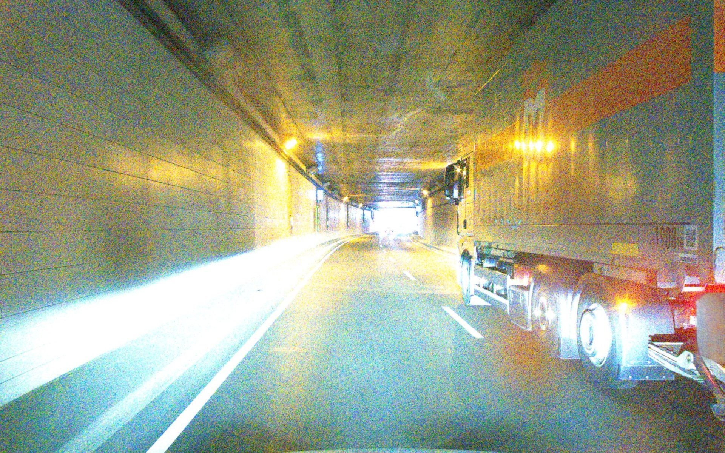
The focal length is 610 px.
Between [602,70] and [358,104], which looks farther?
[358,104]

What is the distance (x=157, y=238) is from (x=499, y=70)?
5.59 metres

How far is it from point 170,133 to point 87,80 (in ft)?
8.97

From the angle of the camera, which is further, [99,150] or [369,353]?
[369,353]

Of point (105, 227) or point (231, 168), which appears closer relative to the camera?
point (105, 227)

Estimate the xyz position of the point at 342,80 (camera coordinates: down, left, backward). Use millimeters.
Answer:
(-3051, 584, -13682)

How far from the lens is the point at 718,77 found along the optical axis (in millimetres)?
3882

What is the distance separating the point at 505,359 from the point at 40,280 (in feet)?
16.2

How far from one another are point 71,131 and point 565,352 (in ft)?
18.5

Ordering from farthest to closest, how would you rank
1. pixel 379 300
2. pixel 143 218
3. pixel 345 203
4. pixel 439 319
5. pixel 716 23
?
1. pixel 345 203
2. pixel 379 300
3. pixel 439 319
4. pixel 143 218
5. pixel 716 23

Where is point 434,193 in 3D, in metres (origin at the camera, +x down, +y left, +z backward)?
(-2.37, -5.52, -50.69)

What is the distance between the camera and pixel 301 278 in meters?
17.2

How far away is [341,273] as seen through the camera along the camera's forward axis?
63.7 feet

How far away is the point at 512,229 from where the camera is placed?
870 centimetres

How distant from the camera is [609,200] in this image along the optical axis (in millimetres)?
5504

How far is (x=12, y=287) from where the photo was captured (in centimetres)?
453

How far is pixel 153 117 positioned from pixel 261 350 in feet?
10.1

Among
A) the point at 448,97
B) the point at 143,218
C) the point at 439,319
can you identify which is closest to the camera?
the point at 143,218

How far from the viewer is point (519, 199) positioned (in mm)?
8310

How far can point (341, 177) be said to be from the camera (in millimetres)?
41351

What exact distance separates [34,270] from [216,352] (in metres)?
2.73

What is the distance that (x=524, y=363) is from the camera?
710cm

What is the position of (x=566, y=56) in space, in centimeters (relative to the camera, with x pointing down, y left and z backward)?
(-172, -215, -662)
